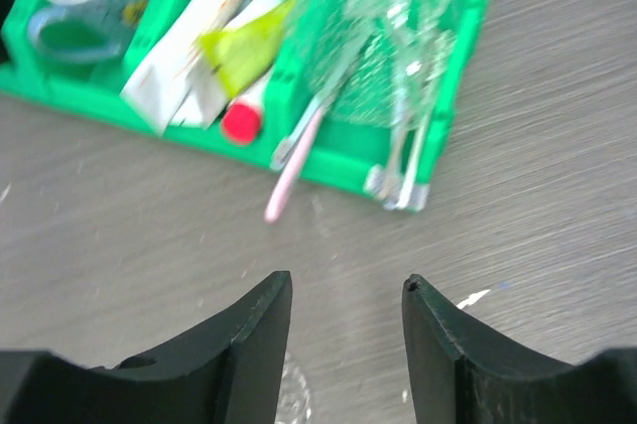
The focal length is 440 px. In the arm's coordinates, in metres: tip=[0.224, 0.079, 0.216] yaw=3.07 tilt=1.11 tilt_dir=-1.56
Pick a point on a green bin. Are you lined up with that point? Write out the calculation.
Green bin: pixel (344, 168)
Spot straight below the gripper: (388, 311)
Gap right in the image ≈ -0.029 m
Gap up in the image ≈ 0.105 m
Image right, in the arm's axes = (cos(yaw), sin(yaw)) = (cos(3.07), sin(3.07)) = (-0.997, 0.072)
Image up, in the arm's axes = (-sin(yaw), cos(yaw)) = (-0.072, -0.997)
Move = gap right · image right + gap up · image up = -0.029 · (-0.997, 0.072) + 0.105 · (-0.072, -0.997) = (0.021, -0.107) m
Goal = tip + move = (0.224, 0.079) + (0.021, -0.107) = (0.245, -0.028) m
Length of the move = √(0.021² + (-0.107)²) = 0.109 m
Lined up (within 0.02 m)? 0.109 ≥ 0.02, so no
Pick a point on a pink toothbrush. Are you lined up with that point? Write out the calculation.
Pink toothbrush: pixel (291, 165)
Spot straight below the gripper: (388, 311)
Gap right in the image ≈ -0.061 m
Gap up in the image ≈ 0.100 m
Image right, in the arm's axes = (cos(yaw), sin(yaw)) = (cos(3.07), sin(3.07)) = (-0.997, 0.072)
Image up, in the arm's axes = (-sin(yaw), cos(yaw)) = (-0.072, -0.997)
Move = gap right · image right + gap up · image up = -0.061 · (-0.997, 0.072) + 0.100 · (-0.072, -0.997) = (0.054, -0.104) m
Goal = tip + move = (0.224, 0.079) + (0.054, -0.104) = (0.278, -0.025) m
Length of the move = √(0.054² + (-0.104)²) = 0.117 m
Lined up (within 0.02 m)? 0.117 ≥ 0.02, so no
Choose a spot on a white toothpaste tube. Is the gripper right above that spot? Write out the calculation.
White toothpaste tube: pixel (177, 59)
Spot straight below the gripper: (388, 311)
Gap right in the image ≈ -0.146 m
Gap up in the image ≈ 0.183 m
Image right, in the arm's axes = (cos(yaw), sin(yaw)) = (cos(3.07), sin(3.07)) = (-0.997, 0.072)
Image up, in the arm's axes = (-sin(yaw), cos(yaw)) = (-0.072, -0.997)
Move = gap right · image right + gap up · image up = -0.146 · (-0.997, 0.072) + 0.183 · (-0.072, -0.997) = (0.132, -0.193) m
Goal = tip + move = (0.224, 0.079) + (0.132, -0.193) = (0.356, -0.114) m
Length of the move = √(0.132² + (-0.193)²) = 0.234 m
Lined up (within 0.02 m)? 0.234 ≥ 0.02, so no
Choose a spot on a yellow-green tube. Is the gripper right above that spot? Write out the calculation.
Yellow-green tube: pixel (238, 44)
Spot straight below the gripper: (388, 311)
Gap right in the image ≈ -0.097 m
Gap up in the image ≈ 0.186 m
Image right, in the arm's axes = (cos(yaw), sin(yaw)) = (cos(3.07), sin(3.07)) = (-0.997, 0.072)
Image up, in the arm's axes = (-sin(yaw), cos(yaw)) = (-0.072, -0.997)
Move = gap right · image right + gap up · image up = -0.097 · (-0.997, 0.072) + 0.186 · (-0.072, -0.997) = (0.083, -0.192) m
Goal = tip + move = (0.224, 0.079) + (0.083, -0.192) = (0.307, -0.113) m
Length of the move = √(0.083² + (-0.192)²) = 0.209 m
Lined up (within 0.02 m)? 0.209 ≥ 0.02, so no
